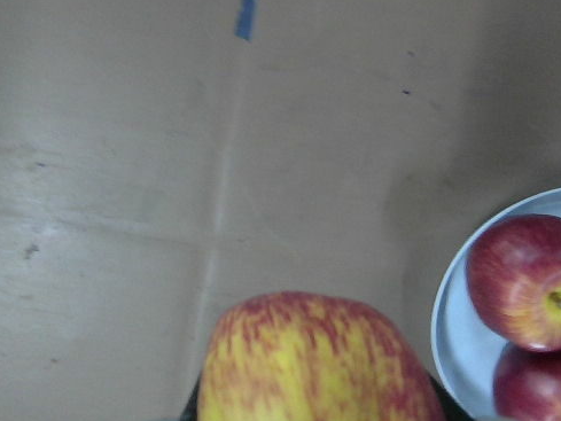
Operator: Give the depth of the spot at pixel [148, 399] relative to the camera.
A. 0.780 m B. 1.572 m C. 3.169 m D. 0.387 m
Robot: D
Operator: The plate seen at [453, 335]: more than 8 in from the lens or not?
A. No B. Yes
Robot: B
